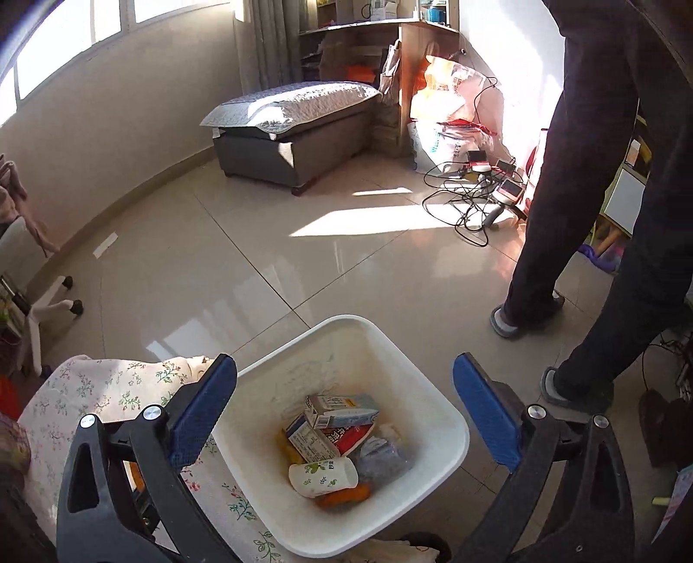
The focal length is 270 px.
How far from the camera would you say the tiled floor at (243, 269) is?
752 millimeters
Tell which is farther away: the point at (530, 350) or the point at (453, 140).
the point at (453, 140)
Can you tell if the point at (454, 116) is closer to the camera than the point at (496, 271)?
nope
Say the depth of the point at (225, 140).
976 millimeters
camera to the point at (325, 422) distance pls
358 millimeters
